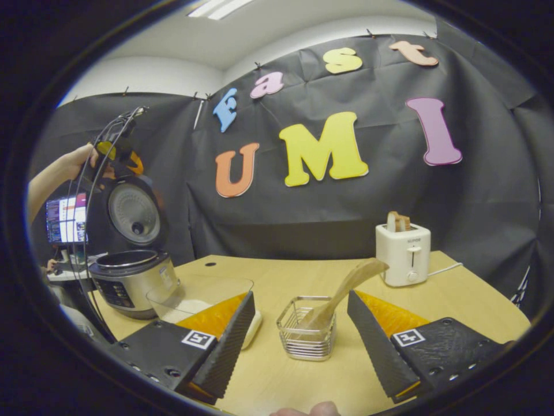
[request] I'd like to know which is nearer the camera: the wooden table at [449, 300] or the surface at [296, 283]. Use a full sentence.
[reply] Between the wooden table at [449, 300] and the surface at [296, 283], the one more in the foreground is the wooden table at [449, 300].
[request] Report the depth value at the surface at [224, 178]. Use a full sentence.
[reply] The camera's distance to the surface at [224, 178] comes out to 41.1 inches.
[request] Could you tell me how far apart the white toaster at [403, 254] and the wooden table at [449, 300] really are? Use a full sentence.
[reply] The actual distance between the white toaster at [403, 254] and the wooden table at [449, 300] is close to 7.4 inches.
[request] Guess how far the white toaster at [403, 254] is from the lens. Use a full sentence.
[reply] The image puts the white toaster at [403, 254] at a depth of 14.9 inches.
